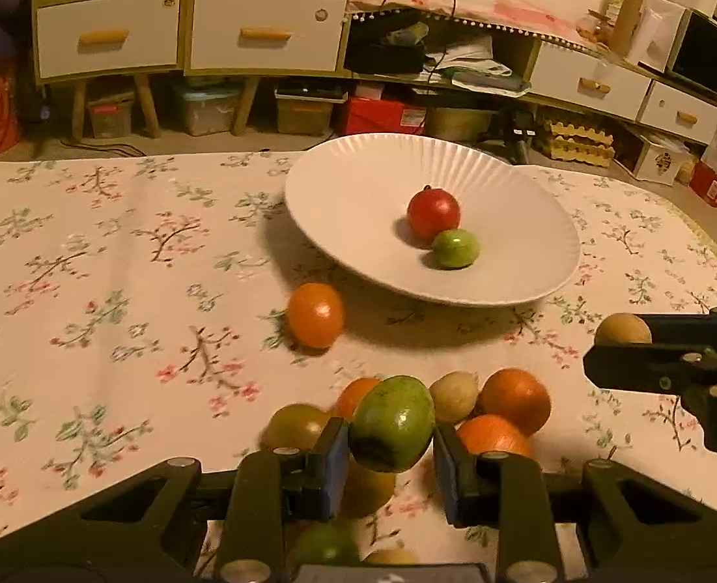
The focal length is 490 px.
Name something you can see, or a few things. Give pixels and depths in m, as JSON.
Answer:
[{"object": "white plate", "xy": [338, 180], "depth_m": 0.358}, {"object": "floral tablecloth", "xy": [78, 264], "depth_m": 0.283}, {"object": "red fruit", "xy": [434, 213], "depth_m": 0.336}, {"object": "small green fruit", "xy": [455, 249], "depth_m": 0.317}, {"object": "lone orange", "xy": [314, 314], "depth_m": 0.257}]

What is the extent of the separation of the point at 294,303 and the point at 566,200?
31.9cm

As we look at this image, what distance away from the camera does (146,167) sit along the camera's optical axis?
1.242 feet

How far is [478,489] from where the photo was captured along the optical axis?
0.099 m

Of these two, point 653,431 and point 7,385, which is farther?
point 653,431

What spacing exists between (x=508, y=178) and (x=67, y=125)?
4.001 ft

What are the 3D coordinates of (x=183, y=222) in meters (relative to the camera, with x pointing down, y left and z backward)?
(-0.050, 0.125, -0.331)

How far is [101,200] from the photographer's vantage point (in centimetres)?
34.1

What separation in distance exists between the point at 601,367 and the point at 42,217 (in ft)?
1.253

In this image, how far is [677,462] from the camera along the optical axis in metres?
0.229

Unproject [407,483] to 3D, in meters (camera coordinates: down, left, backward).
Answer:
(0.089, -0.022, -0.213)

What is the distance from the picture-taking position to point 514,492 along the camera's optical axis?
3.22 inches

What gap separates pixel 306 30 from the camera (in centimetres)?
104.0

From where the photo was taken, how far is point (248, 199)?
1.206 ft

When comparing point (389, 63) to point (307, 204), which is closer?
point (307, 204)

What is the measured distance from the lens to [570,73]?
1.232 metres

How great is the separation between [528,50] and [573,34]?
18.7 centimetres

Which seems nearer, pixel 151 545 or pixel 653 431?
pixel 151 545
